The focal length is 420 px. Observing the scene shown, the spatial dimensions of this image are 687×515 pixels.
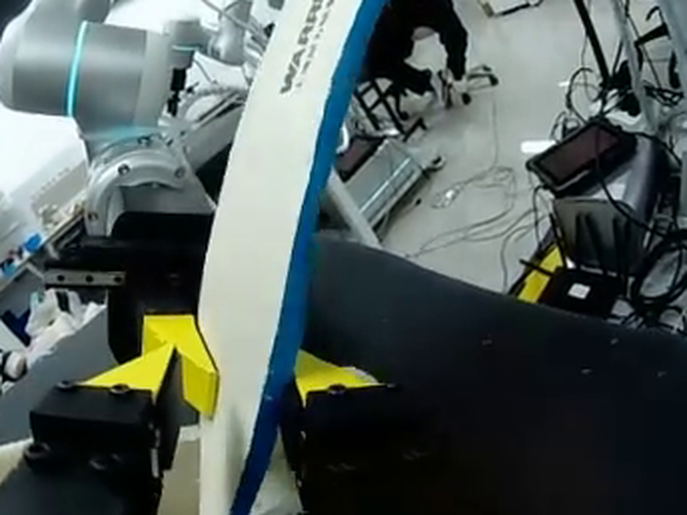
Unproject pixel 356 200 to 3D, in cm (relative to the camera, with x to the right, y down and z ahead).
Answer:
(5.6, -23.4, 175.2)

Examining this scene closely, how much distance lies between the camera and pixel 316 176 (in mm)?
92

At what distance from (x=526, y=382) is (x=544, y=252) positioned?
1128 millimetres

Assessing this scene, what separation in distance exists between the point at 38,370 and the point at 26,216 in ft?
13.63

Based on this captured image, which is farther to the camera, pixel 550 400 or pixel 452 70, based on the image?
pixel 452 70

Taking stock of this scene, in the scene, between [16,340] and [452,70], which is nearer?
[452,70]

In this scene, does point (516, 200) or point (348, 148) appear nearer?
point (516, 200)

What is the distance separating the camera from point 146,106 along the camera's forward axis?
0.31m

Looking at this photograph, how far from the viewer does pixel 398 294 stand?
28.2 cm

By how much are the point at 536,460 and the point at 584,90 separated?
2.12 meters

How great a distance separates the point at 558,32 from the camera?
7.770 feet

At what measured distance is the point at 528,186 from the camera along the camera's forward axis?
152.6 centimetres

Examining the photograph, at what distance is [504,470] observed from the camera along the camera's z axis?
0.504 ft

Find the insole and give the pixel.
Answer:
(288,128)

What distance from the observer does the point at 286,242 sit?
99 mm

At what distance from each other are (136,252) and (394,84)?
2762 mm

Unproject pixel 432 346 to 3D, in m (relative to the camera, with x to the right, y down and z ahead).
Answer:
(0.051, 0.050, 0.232)

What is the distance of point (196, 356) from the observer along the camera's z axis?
0.446 feet
